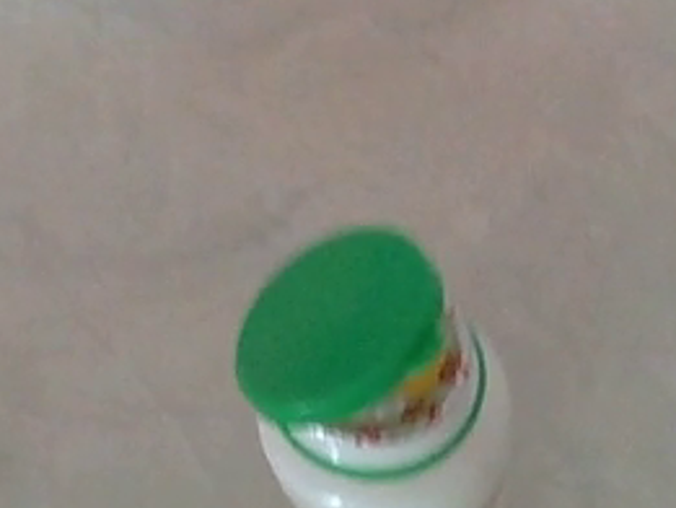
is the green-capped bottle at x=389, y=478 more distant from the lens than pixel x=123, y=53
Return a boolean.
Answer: False
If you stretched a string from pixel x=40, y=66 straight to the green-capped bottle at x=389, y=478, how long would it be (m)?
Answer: 0.249 m
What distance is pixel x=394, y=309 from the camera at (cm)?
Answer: 17.3 cm
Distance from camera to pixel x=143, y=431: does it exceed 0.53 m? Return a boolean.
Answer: False
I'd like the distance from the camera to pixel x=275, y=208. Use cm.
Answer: 32.7 cm
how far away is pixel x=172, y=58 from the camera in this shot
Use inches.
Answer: 14.4 in
